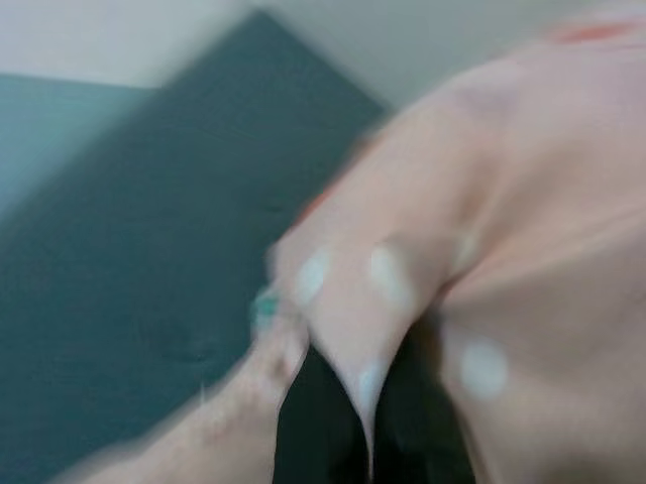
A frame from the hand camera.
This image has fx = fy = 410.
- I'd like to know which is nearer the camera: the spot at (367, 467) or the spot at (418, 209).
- The spot at (367, 467)
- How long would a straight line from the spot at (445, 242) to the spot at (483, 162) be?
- 0.023 m
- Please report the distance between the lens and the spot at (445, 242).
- 0.083 m
